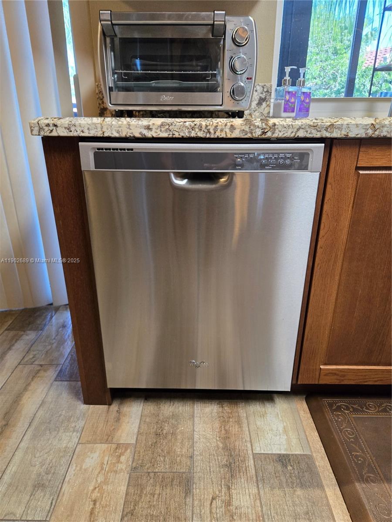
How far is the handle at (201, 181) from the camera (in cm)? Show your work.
Endpoints: (169, 181), (232, 181)
Physical span ≈ 16.2 cm
Apparent span = 232 − 169 = 63 px
Focal length ≈ 350 px
Distance = focal length × physical span / apparent span = 350 × 16.2 / 63 = 90.0 cm
